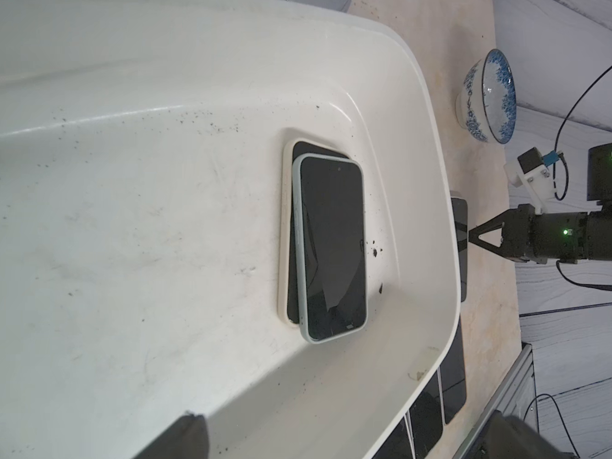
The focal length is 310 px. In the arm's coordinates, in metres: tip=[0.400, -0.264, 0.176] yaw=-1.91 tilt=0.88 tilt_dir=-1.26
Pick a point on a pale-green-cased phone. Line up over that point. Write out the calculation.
Pale-green-cased phone: pixel (332, 248)
Where the gripper would land: (178, 330)
Error right in the image ≈ 0.119 m
Error up in the image ≈ 0.051 m
Image right, in the arm's axes = (cos(yaw), sin(yaw)) = (cos(-1.91), sin(-1.91)) = (-0.333, -0.943)
Image up, in the arm's axes = (-sin(yaw), cos(yaw)) = (0.943, -0.333)
Move = error right × image right + error up × image up = 0.119 × (-0.333, -0.943) + 0.051 × (0.943, -0.333) = (0.008, -0.129) m
Target = tip + move = (0.400, -0.264) + (0.008, -0.129) = (0.408, -0.393) m
Length of the move = √(0.008² + (-0.129)²) = 0.129 m
Lined up to begin with (within 0.02 m)? 0.129 ≥ 0.02, so no
